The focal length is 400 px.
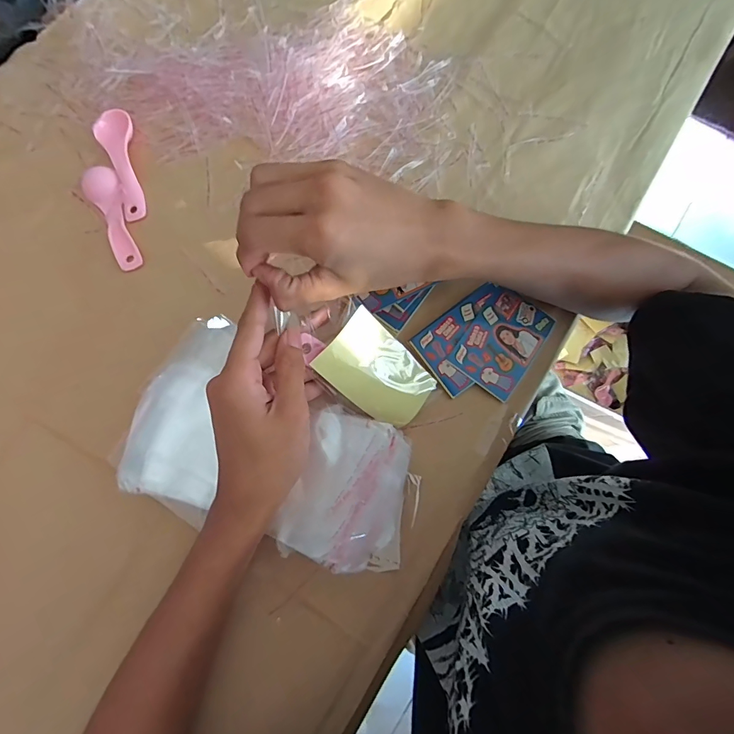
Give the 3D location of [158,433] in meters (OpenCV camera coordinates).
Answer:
(-0.149, 0.048, 0.285)

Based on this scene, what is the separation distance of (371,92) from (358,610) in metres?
0.46

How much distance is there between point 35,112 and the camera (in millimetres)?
387

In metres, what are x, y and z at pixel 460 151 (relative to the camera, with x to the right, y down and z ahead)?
(0.088, -0.203, 0.375)

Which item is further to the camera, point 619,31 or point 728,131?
point 728,131

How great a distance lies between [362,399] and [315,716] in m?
0.23

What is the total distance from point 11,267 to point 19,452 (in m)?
0.17

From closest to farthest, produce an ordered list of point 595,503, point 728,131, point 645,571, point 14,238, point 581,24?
point 645,571 < point 595,503 < point 14,238 < point 581,24 < point 728,131

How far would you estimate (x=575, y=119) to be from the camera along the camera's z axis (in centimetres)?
38.1

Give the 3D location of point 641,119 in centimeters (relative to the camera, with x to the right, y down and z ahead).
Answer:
(26.8, -24.1, 38.8)

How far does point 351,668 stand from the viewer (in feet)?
0.97

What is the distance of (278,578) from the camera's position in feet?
1.01

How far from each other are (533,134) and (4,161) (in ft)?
1.66

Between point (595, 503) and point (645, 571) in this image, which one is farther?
point (595, 503)

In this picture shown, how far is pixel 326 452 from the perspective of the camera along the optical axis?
0.29 meters

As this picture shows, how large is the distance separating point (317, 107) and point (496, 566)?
423 mm

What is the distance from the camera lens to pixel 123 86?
38.4cm

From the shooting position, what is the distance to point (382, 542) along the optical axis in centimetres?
26.9

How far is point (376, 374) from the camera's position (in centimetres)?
29.7

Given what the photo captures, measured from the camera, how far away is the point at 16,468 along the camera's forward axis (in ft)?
1.05

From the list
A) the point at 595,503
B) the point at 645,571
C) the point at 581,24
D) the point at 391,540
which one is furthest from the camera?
the point at 581,24

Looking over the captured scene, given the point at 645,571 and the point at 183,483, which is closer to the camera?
the point at 645,571

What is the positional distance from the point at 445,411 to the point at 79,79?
47.3cm
